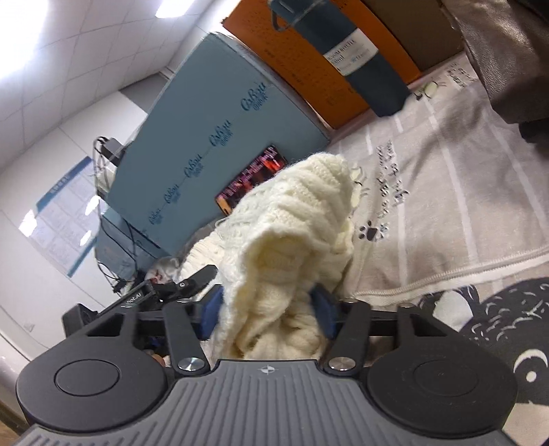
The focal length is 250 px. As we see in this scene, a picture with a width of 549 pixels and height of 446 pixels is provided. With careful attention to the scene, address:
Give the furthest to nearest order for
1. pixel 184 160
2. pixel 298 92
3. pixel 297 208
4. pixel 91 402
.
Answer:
pixel 184 160 → pixel 298 92 → pixel 297 208 → pixel 91 402

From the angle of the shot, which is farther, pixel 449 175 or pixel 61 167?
pixel 61 167

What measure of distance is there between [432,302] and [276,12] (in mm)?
342

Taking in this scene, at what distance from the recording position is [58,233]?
70.09 inches

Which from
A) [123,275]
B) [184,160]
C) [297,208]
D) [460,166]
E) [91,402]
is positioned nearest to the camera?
[91,402]

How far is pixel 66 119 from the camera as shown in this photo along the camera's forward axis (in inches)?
81.14

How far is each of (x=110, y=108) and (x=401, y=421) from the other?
3.612 metres

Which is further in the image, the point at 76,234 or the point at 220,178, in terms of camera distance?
the point at 76,234

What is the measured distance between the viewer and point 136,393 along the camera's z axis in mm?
43

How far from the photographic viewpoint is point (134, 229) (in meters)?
0.646

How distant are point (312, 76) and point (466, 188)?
32.3 centimetres

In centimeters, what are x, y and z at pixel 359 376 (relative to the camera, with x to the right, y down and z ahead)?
(2.4, 3.7, 5.5)

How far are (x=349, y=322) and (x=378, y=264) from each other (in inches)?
3.50

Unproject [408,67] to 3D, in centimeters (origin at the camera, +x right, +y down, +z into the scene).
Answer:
(20.8, -23.6, 27.8)

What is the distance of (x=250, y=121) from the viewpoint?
0.381 metres

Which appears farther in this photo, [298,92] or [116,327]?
[298,92]

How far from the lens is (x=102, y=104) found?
2.512 metres

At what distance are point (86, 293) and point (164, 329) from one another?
7.767ft

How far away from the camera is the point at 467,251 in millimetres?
105

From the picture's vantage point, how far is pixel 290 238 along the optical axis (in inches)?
4.01

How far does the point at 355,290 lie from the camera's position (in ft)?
0.509

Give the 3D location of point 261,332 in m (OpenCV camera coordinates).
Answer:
(-0.002, 0.044, 0.104)

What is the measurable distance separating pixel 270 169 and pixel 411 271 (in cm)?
30.8
